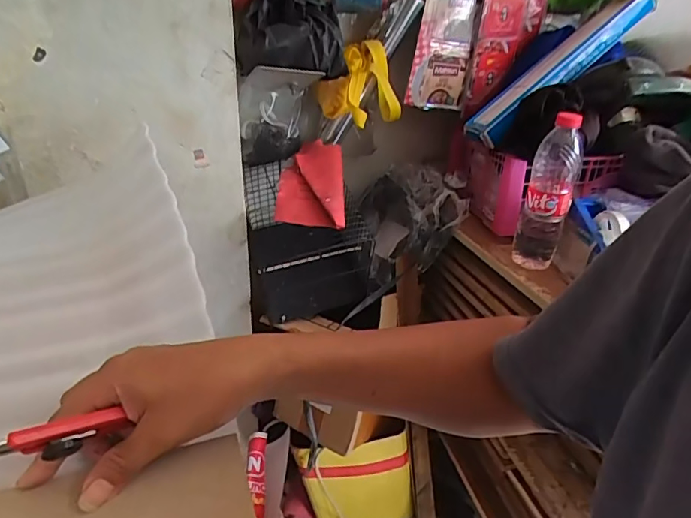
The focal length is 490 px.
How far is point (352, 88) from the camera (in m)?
0.76
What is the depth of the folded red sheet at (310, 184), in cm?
79.8
